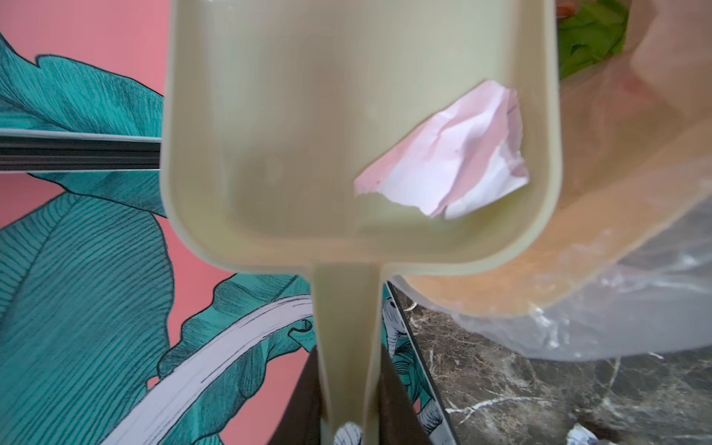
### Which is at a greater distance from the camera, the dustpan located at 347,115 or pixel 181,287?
That would be pixel 181,287.

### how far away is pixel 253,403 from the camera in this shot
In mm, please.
340 mm, roughly.

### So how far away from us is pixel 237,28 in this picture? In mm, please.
102 mm, roughly.

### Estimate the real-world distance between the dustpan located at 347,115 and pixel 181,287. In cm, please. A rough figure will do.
I get 38 cm.

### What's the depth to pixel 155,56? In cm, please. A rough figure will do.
Roughly 31 cm.

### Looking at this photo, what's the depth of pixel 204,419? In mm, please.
Somewhere near 307 mm.

